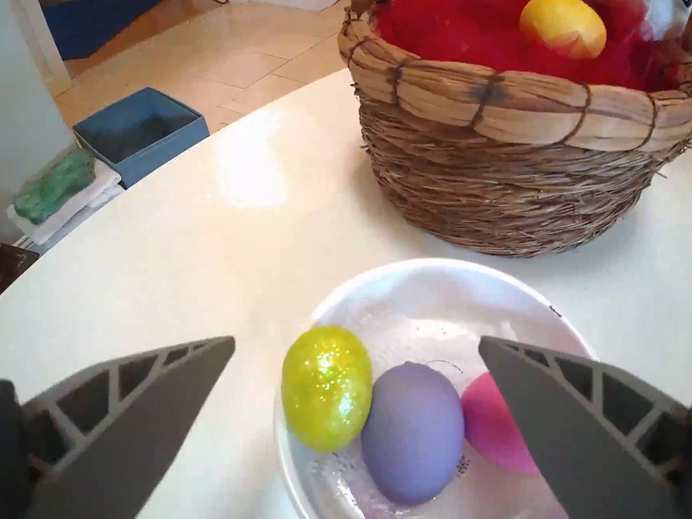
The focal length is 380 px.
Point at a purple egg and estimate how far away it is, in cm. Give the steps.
Location: (414, 431)
Opposite edges: (396, 503), (430, 367)
Span in pixels = sqrt((430 - 396)**2 + (503 - 367)**2) = 140 px
Real span ~ 5.2 cm
Depth = focal length * real span / span in pixels = 380 * 5.2 / 140 = 14.1 cm
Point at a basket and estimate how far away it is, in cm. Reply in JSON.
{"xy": [512, 161], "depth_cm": 18.6}
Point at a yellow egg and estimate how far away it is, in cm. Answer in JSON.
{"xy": [558, 20], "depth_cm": 20.6}
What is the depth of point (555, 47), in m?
0.208
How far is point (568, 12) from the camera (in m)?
0.205
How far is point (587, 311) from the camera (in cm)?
22.9
